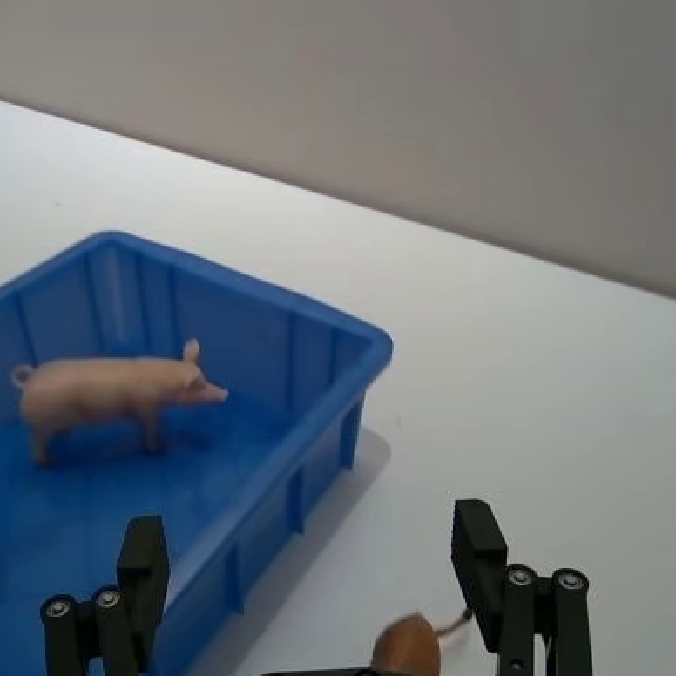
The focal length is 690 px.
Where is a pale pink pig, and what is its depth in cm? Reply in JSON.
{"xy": [110, 403], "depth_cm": 31.7}
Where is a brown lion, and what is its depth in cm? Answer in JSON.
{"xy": [405, 645], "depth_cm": 21.8}
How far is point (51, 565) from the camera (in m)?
0.29
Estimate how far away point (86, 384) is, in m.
0.31
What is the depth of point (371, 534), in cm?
30.8
